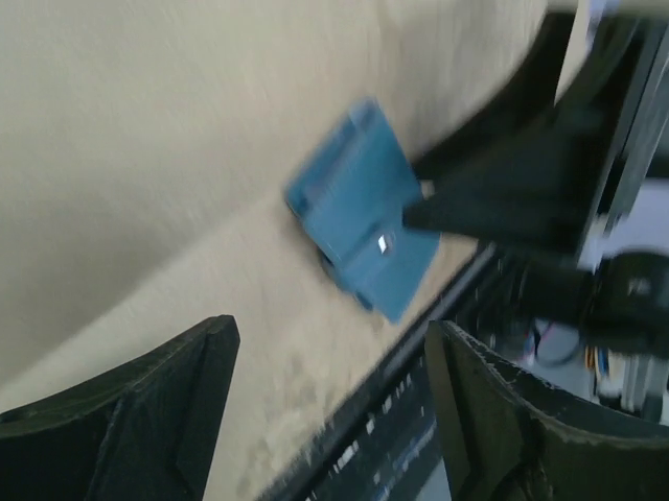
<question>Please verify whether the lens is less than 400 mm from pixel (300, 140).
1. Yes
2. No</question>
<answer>1.</answer>
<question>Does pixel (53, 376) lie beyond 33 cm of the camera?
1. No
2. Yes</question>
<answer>1.</answer>
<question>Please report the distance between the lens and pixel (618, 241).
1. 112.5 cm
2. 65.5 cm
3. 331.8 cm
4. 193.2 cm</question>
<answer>2.</answer>
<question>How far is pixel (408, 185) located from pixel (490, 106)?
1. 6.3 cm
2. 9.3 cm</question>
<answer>1.</answer>
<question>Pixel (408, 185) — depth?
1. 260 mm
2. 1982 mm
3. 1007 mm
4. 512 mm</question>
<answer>1.</answer>
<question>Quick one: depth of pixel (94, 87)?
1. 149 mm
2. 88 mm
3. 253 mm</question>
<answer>1.</answer>
